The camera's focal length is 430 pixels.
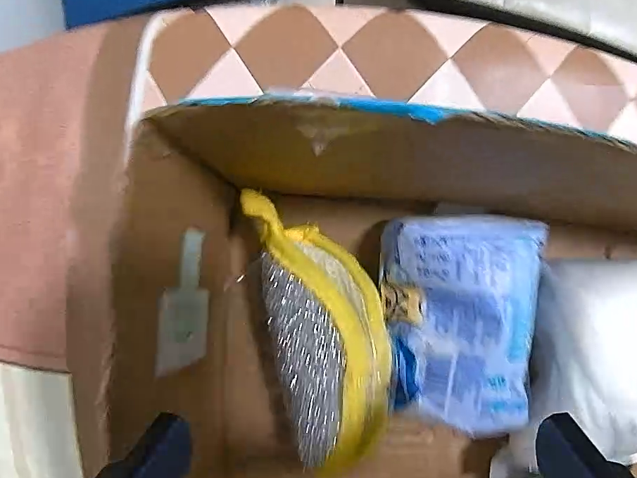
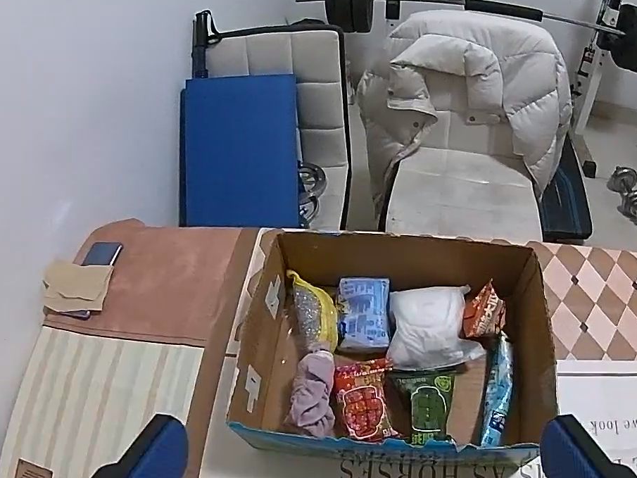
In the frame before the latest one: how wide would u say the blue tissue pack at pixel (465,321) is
63mm
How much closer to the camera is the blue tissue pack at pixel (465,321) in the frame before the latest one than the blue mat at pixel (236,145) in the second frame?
827mm
